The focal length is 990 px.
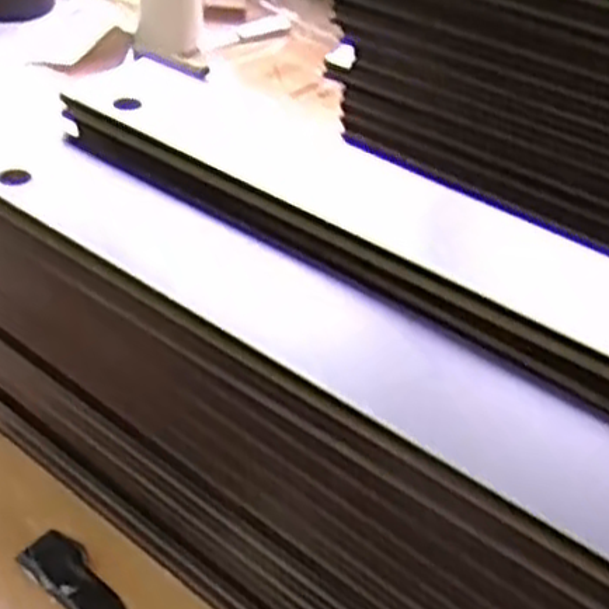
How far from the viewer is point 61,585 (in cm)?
45.2

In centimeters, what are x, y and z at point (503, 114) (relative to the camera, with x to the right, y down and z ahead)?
(12.5, -12.0, 64.6)

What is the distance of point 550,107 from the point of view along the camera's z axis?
0.64 meters

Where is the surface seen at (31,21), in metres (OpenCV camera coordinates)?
(-0.245, -0.254, 0.876)

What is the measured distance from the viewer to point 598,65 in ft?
2.05

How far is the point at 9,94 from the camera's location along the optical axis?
875mm

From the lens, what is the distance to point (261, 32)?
0.91 m

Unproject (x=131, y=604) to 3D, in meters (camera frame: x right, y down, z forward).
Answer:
(-0.080, 0.139, 0.454)

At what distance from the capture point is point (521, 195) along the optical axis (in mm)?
674

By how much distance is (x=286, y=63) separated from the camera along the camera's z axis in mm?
891

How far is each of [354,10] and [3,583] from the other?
38.4 cm

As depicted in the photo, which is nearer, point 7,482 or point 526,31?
point 7,482

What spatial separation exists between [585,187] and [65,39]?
0.50m

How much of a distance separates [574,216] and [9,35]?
1.690 feet

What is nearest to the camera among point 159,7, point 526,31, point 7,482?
point 7,482

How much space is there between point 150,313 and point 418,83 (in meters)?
0.32

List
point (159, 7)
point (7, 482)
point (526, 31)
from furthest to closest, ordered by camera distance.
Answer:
point (159, 7) > point (526, 31) > point (7, 482)

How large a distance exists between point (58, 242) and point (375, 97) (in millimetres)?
316

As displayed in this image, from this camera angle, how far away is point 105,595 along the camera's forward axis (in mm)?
454

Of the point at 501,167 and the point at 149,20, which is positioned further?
the point at 149,20

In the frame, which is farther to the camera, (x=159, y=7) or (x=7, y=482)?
(x=159, y=7)

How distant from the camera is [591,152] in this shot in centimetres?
65.4

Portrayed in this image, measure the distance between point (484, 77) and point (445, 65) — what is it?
2.6 cm
